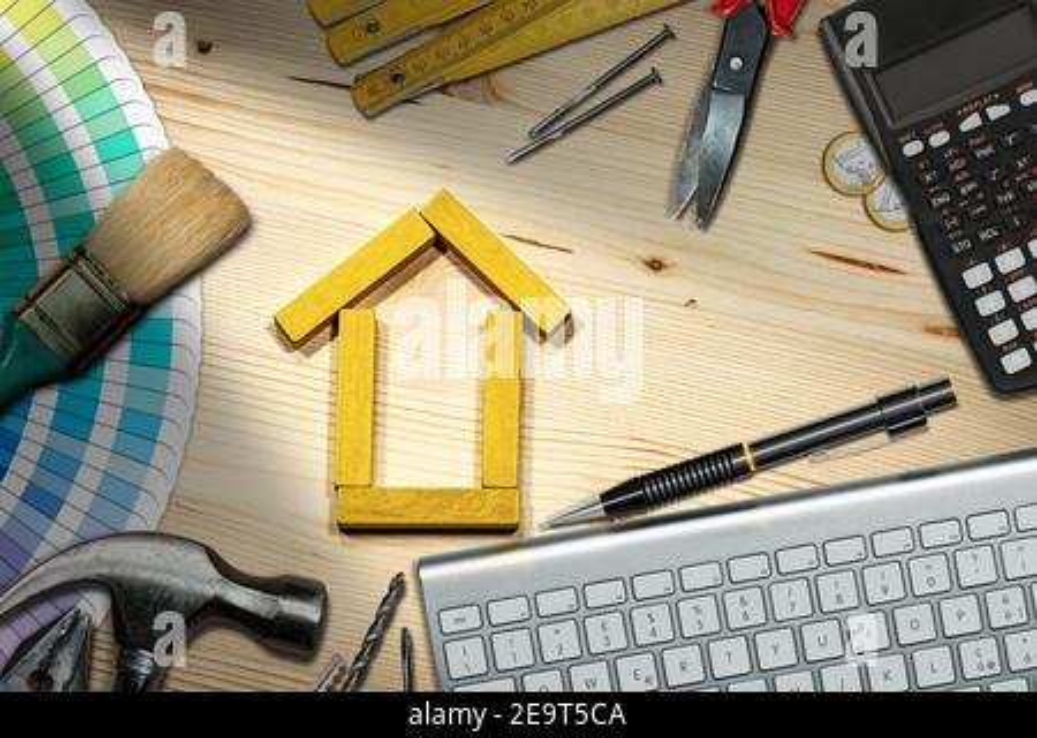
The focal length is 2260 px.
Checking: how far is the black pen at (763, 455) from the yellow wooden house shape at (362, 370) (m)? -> 0.151 meters
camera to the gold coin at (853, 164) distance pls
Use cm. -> Approximately 84.9 centimeters.
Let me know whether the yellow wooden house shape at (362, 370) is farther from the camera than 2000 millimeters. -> no
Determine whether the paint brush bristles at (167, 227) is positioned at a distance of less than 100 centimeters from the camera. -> yes
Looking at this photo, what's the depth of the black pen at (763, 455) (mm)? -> I'd estimate 829 millimeters.
